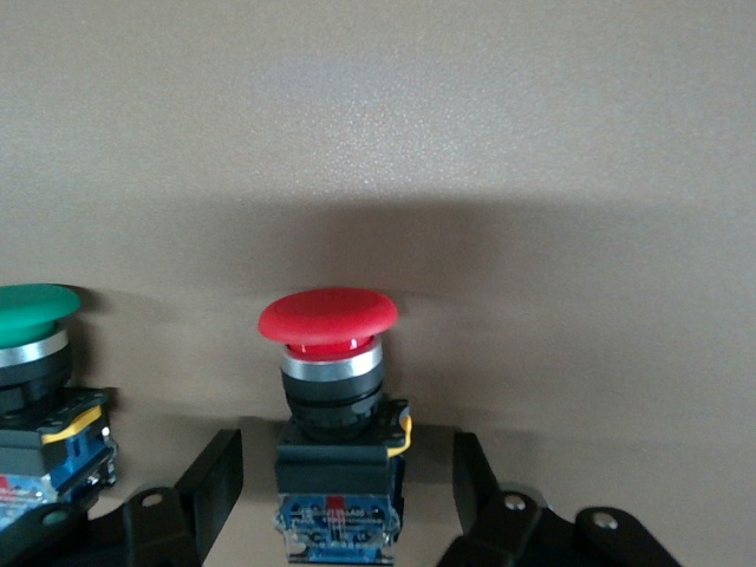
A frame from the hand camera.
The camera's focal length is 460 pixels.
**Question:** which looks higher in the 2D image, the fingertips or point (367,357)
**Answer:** Point (367,357).

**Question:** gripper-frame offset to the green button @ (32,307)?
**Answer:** Left 9.5 cm, up 5.6 cm, back 2.0 cm.

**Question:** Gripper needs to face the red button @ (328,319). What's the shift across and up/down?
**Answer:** Left 0.4 cm, up 5.5 cm.

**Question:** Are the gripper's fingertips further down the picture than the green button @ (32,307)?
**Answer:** Yes.

